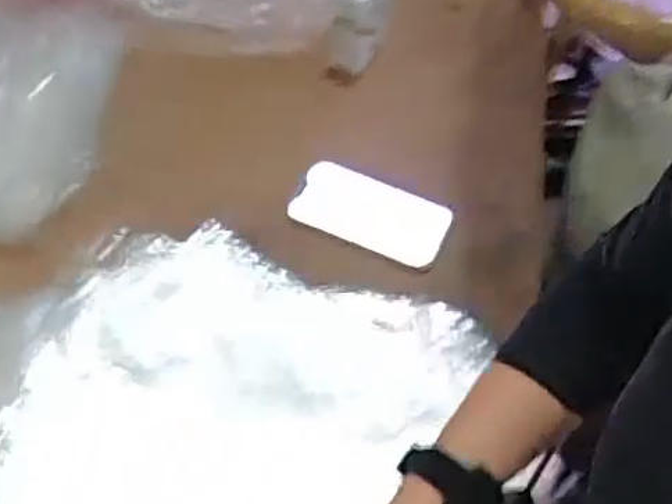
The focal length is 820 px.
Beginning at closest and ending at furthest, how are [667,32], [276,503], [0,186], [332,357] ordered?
1. [276,503]
2. [332,357]
3. [0,186]
4. [667,32]

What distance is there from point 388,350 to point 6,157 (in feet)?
1.43

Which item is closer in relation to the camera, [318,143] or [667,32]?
[318,143]

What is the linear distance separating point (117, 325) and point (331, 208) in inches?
10.15

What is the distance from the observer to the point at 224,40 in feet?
3.22

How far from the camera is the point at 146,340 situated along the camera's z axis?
0.70m

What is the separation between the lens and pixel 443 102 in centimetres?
94.5

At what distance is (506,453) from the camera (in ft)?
1.53

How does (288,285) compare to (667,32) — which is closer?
(288,285)

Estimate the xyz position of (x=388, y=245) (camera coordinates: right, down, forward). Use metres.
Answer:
(0.053, -0.006, 0.839)

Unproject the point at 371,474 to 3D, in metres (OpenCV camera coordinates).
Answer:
(0.029, 0.182, 0.659)

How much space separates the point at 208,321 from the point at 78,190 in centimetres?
22.9

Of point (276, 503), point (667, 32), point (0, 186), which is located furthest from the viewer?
point (667, 32)

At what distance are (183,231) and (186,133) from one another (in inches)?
4.08

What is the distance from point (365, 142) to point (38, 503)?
503 mm

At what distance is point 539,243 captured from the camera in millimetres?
847

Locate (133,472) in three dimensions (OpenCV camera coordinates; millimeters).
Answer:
(-161, 175, 638)

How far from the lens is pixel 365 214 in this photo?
0.85 m

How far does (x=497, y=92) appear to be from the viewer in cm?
95.5

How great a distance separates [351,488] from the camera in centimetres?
65.4

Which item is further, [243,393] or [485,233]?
[485,233]

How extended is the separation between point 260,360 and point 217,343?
0.134ft

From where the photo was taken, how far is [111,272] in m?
0.73
